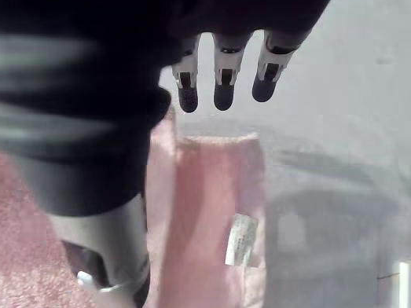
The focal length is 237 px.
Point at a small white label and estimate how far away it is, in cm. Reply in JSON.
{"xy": [240, 240], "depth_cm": 17.8}
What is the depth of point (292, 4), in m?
0.070
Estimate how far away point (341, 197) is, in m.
0.239
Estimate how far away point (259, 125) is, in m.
0.215
